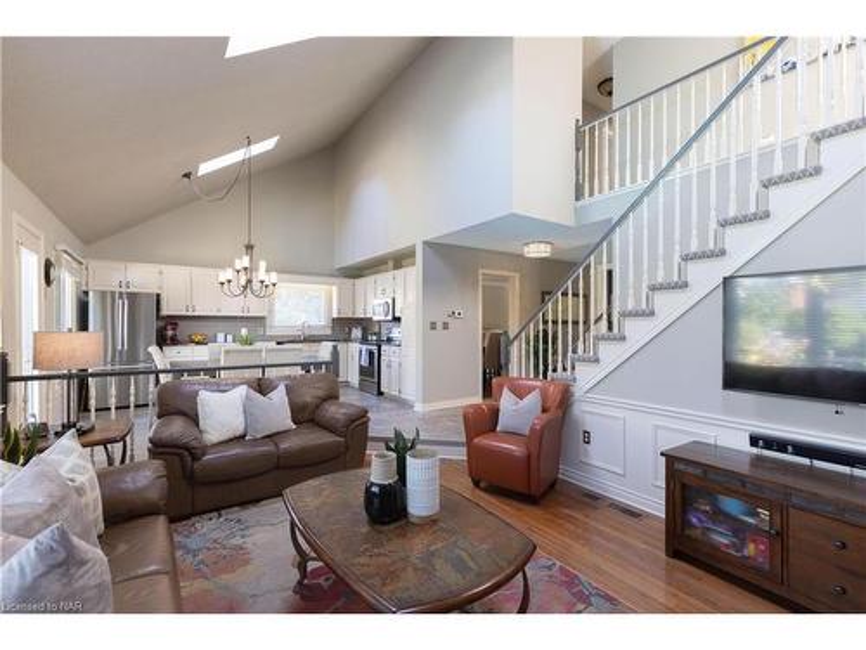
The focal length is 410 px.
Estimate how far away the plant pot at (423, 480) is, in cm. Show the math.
Edge pixels: (421, 447), (423, 521)
Actual span ≈ 31.9 cm
Span in the image = √((423 − 421)² + (521 − 447)²) = 74 px
Depth = focal length × actual span ÷ span in the image = 410 × 31.9 ÷ 74 = 176.7 cm
